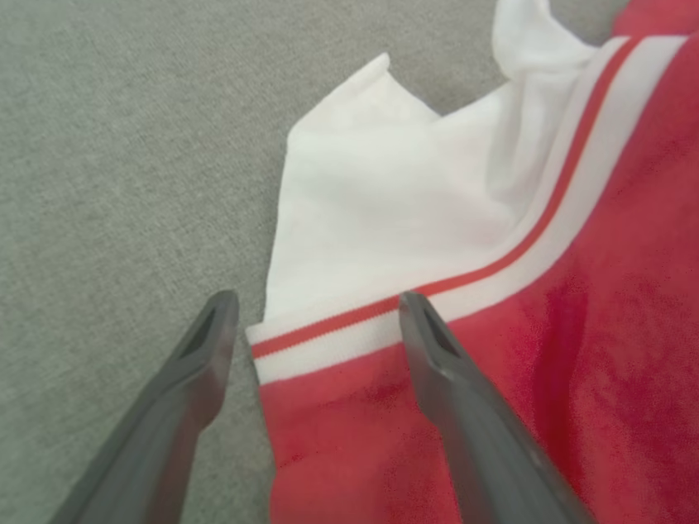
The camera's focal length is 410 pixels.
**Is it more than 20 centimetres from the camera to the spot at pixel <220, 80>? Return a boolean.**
false

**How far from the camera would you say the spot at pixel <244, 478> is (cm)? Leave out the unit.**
9.6

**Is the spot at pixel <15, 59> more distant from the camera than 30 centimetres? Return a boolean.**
false

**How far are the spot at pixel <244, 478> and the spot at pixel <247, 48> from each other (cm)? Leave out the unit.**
16.8

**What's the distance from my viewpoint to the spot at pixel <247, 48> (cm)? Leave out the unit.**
17.5

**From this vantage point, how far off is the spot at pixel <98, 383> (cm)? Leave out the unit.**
9.6

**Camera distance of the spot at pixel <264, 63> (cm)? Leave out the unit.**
17.2

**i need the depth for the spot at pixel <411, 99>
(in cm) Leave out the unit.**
17.1

